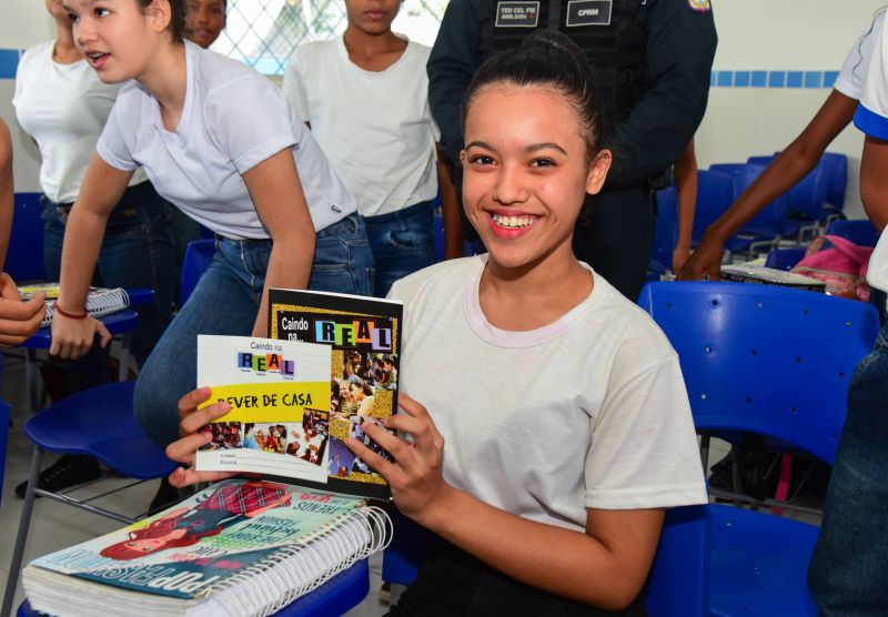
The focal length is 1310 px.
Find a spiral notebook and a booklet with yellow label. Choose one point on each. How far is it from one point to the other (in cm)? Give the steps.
Spiral notebook: at (93, 300), depth ≈ 219.6 cm
Booklet with yellow label: at (266, 406), depth ≈ 117.2 cm
Difference across the image ≈ 44.1 cm
Depth difference = 219.6 - 117.2 = 102.4 cm
Total distance = sqrt(difference across the image^2 + depth difference^2) = sqrt(44.1^2 + 102.4^2) = 111.5 cm
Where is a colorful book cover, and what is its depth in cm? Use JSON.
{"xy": [213, 540], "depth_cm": 112.9}
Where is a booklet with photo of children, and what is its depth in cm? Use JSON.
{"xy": [349, 371], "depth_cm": 116.0}
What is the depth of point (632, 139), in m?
1.873
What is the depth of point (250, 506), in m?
1.193
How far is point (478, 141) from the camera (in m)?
1.316
